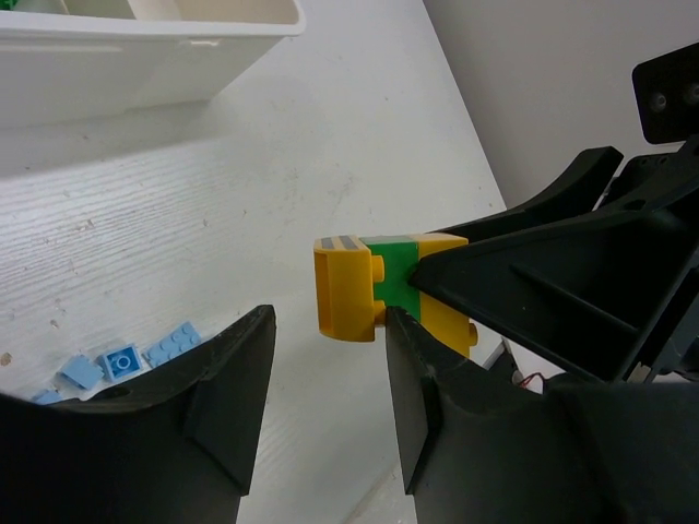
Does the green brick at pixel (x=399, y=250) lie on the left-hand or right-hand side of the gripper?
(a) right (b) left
a
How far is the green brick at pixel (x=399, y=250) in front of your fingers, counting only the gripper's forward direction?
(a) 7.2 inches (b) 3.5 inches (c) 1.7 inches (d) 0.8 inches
d
